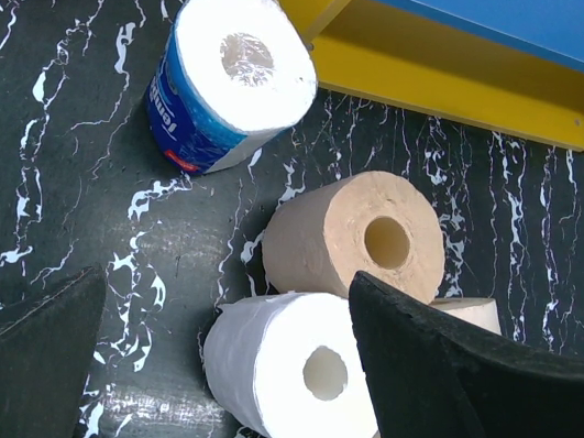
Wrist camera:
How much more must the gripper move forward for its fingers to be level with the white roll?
The white roll: 2 cm.
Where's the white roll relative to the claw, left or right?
The answer is right.
